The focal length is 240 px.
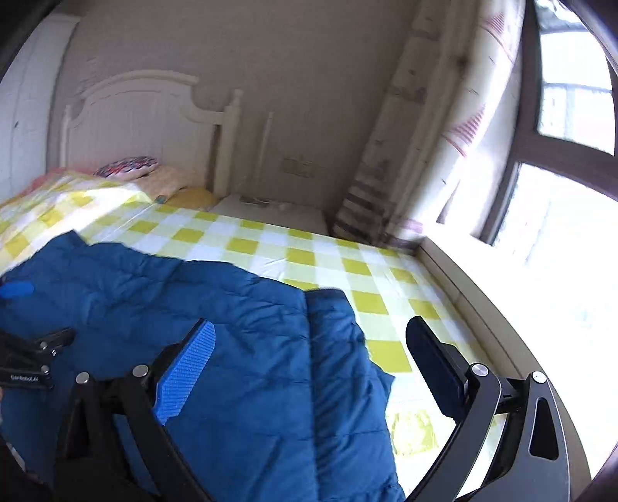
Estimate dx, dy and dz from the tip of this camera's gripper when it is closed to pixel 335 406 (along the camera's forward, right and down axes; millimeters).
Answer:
(26, 18, 80)

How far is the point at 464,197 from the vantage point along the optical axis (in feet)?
2.464

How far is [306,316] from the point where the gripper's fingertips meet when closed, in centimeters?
12.6

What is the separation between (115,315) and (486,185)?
1.099m

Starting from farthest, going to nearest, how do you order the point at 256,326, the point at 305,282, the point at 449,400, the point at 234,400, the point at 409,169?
the point at 409,169 → the point at 305,282 → the point at 256,326 → the point at 234,400 → the point at 449,400

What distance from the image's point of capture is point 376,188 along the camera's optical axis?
0.906 m

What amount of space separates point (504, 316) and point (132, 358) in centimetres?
50.0

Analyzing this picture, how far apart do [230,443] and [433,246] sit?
23.48 inches

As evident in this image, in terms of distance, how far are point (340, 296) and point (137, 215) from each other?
48.3 centimetres

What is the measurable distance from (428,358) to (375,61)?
1.351m

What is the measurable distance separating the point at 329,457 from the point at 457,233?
858mm

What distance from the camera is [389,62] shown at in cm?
88.7

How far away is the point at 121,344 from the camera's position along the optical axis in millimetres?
142

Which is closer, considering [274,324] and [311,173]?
[274,324]

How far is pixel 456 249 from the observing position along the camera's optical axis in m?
0.554

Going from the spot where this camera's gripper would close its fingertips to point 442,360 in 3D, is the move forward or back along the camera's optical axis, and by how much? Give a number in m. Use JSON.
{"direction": "back", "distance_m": 0.056}

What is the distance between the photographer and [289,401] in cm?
15.4

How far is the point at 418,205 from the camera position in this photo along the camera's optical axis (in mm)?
542

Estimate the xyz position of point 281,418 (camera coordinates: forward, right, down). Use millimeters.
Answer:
(139, -20, 116)

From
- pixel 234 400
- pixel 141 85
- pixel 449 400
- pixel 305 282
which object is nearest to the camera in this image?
pixel 449 400

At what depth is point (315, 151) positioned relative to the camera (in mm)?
1133

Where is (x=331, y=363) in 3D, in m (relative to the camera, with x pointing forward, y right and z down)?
(0.195, 0.019, 0.096)

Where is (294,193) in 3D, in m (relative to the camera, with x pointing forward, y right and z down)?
(1.228, -0.081, -0.325)

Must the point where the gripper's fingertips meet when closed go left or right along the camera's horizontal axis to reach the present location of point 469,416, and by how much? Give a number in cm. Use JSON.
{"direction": "right", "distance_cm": 4.3}

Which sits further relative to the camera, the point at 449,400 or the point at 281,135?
the point at 281,135

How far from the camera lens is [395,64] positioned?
88.9 centimetres

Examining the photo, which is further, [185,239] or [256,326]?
[185,239]
